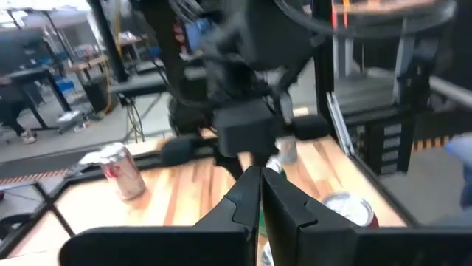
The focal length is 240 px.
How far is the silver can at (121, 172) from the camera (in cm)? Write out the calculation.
True span ≈ 13.3 cm
Opposite edges: (108, 144), (133, 197)
Span in the image = √((133 - 108)² + (197 - 144)²) = 59 px
Depth = focal length × true span / span in the image = 240 × 13.3 / 59 = 54.1 cm
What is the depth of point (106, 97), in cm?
400.8
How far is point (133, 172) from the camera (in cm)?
54.3
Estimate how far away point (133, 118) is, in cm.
121.3
